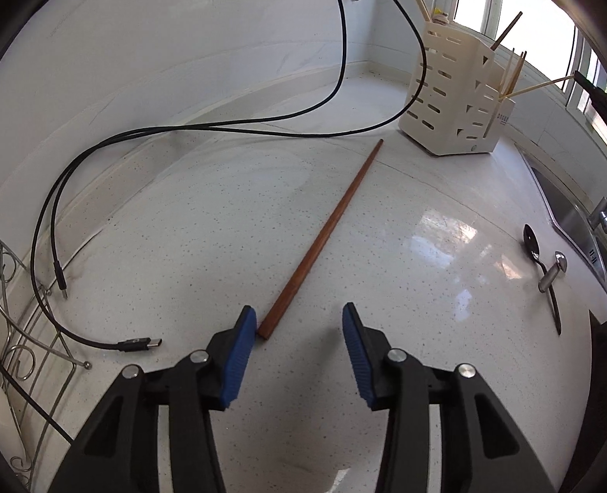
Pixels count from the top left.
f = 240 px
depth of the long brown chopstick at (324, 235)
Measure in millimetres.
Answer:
approx. 168mm
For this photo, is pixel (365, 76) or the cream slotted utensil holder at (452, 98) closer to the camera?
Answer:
the cream slotted utensil holder at (452, 98)
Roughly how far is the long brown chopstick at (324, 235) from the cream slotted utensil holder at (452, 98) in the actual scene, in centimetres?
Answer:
approx. 22.0cm
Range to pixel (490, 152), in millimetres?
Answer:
approx. 294mm
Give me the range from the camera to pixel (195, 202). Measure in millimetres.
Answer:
approx. 182mm
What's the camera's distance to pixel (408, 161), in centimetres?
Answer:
approx. 24.2cm
